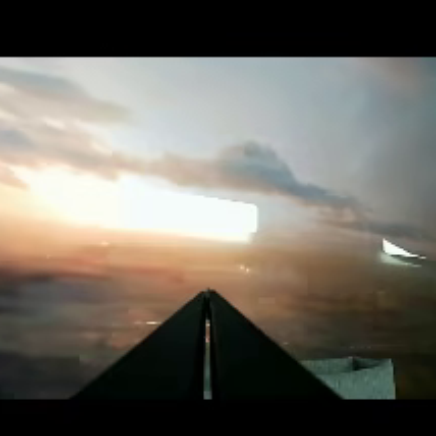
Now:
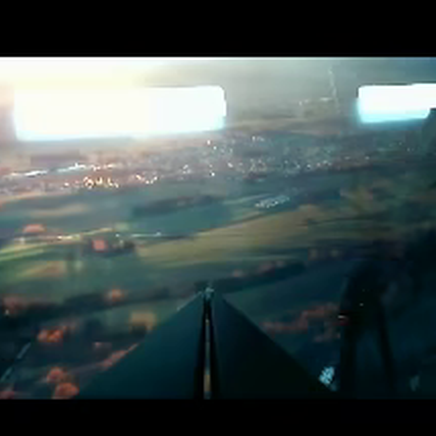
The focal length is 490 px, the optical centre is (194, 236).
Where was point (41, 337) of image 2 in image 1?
out of view
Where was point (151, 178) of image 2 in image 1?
hidden
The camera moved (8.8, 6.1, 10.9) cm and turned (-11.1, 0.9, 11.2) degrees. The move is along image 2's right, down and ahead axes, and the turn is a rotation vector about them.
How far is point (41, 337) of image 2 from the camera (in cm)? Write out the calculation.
In image 1: out of view, so can't triangulate
Depth ≈ 38.1 cm
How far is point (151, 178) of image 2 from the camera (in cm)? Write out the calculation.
In image 1: hidden, so can't triangulate
Depth ≈ 43.1 cm
